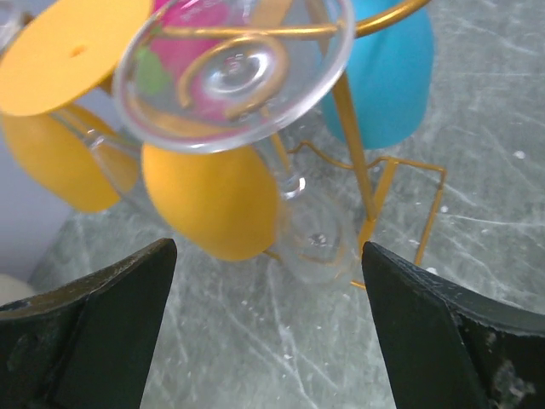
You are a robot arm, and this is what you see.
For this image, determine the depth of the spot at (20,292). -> Estimated at 42.2 cm.
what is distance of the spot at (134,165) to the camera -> Approximately 26.3 cm.
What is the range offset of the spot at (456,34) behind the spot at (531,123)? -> 8.2 cm, approximately.
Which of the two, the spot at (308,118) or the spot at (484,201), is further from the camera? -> Farther: the spot at (308,118)
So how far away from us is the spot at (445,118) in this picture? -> I'd say 42.7 cm.
